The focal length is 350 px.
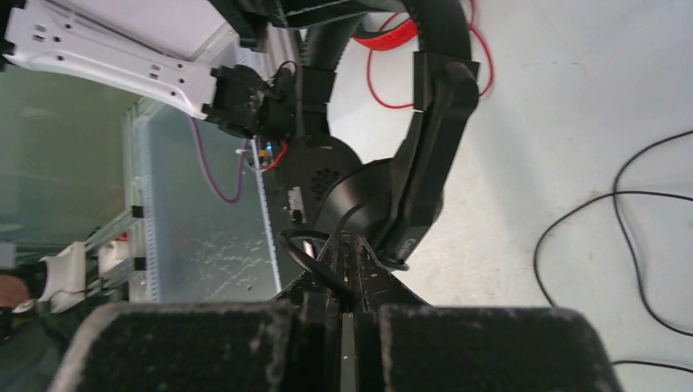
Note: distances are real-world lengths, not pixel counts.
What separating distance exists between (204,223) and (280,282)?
0.235 meters

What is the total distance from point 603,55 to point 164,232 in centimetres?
78.9

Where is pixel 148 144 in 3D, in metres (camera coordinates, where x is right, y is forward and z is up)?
(-0.484, 0.841, 0.126)

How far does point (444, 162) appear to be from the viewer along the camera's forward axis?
0.506ft

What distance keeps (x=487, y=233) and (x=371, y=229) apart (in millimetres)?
244

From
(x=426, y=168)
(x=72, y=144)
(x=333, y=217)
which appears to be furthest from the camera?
(x=72, y=144)

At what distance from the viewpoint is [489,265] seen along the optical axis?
0.374m

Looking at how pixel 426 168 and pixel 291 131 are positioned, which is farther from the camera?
pixel 291 131

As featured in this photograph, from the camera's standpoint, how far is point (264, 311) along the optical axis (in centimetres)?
3.4

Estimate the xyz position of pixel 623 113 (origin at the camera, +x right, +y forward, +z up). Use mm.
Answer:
(256, 325, 77)

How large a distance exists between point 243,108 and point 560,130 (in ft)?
1.217

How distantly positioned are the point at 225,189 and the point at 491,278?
0.478 m

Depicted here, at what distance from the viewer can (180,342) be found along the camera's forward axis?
0.032 metres

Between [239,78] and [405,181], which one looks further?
[239,78]

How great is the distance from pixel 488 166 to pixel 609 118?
11.7 centimetres

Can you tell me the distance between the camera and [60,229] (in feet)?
5.703

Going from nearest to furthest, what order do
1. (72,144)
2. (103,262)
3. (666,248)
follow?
(666,248)
(103,262)
(72,144)

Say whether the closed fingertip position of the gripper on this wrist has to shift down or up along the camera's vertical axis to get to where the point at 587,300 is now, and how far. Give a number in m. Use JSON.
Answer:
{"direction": "down", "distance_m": 0.078}

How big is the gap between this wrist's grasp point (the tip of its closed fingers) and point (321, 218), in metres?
0.047

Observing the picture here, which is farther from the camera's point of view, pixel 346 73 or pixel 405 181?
pixel 346 73

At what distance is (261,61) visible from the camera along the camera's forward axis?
63.9 cm

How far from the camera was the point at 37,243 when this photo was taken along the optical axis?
5.795 feet

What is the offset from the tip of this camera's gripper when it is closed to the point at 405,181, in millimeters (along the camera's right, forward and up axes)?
(26, 11, 25)

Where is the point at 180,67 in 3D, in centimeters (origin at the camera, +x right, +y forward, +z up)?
(-20.5, 42.4, 15.7)

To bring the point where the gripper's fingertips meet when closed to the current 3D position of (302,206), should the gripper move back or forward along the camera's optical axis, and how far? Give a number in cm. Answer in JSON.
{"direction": "forward", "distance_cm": 9.9}

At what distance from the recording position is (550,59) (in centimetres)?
36.7

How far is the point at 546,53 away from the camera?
1.214 ft
